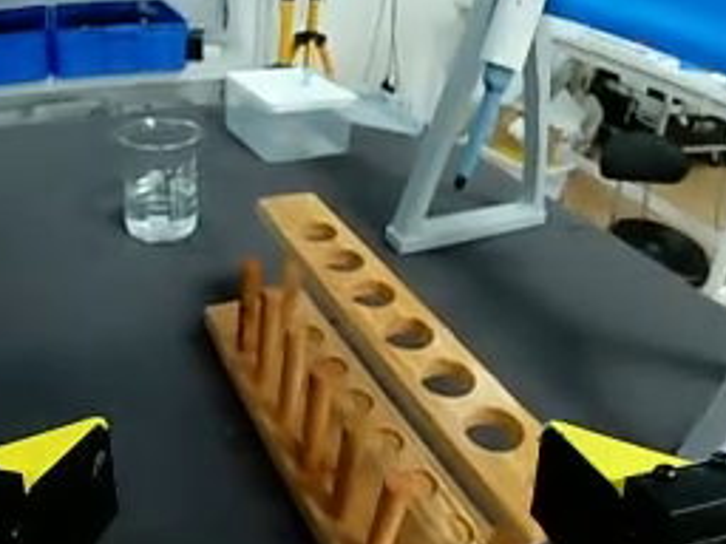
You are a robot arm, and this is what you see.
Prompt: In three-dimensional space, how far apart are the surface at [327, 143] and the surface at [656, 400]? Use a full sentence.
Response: The distance separating the surface at [327, 143] and the surface at [656, 400] is roughly 42.6 centimeters.

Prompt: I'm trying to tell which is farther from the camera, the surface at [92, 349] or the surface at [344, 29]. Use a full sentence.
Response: Of the two, the surface at [92, 349] and the surface at [344, 29], the farther is the surface at [344, 29].

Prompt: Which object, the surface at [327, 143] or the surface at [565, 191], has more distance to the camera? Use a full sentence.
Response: Looking at the surface at [327, 143] and the surface at [565, 191], the one further back is the surface at [565, 191].

